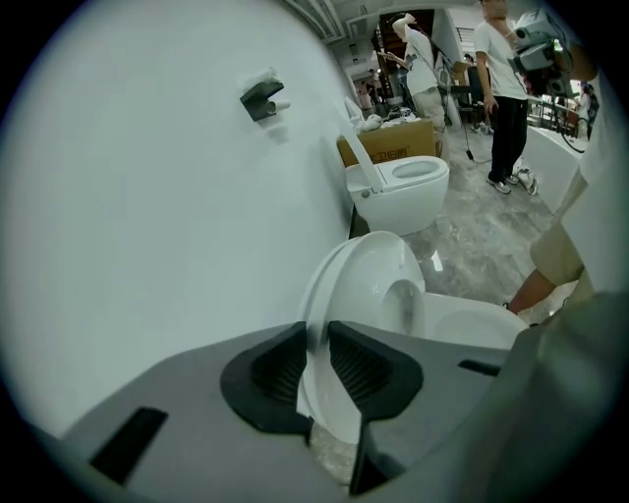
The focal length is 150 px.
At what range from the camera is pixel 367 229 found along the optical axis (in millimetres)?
1246

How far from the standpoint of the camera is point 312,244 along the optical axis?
685 millimetres

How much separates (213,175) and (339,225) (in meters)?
0.83

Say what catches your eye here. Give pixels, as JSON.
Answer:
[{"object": "seat", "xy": [378, 286]}, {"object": "wall", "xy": [147, 195]}]

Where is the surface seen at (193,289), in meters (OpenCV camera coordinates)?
(-0.260, 0.083, 0.253)

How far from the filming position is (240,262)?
36.3 cm

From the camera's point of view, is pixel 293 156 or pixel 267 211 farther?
pixel 293 156

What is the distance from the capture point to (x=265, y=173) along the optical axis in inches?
17.96

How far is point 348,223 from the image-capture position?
121.8 centimetres

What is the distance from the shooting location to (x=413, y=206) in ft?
2.76

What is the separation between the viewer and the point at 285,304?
50.0 centimetres

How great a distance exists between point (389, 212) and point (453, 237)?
538 mm

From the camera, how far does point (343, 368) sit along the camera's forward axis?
88 mm

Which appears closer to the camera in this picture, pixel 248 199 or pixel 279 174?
pixel 248 199

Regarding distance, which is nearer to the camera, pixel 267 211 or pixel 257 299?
pixel 257 299

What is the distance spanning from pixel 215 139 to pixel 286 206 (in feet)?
1.05

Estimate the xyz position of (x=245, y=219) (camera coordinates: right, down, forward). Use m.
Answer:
(-0.200, -0.084, 0.385)

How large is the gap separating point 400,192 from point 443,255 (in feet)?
1.74
